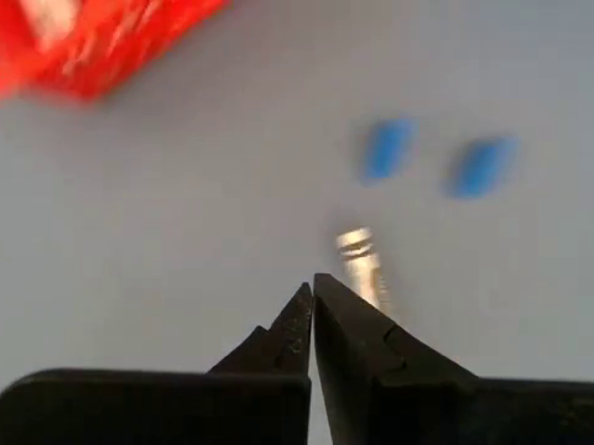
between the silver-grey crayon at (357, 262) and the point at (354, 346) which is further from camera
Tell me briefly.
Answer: The silver-grey crayon at (357, 262) is deeper.
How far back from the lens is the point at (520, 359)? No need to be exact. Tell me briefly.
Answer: Close to 6 inches.
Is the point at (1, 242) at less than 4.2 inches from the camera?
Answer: No
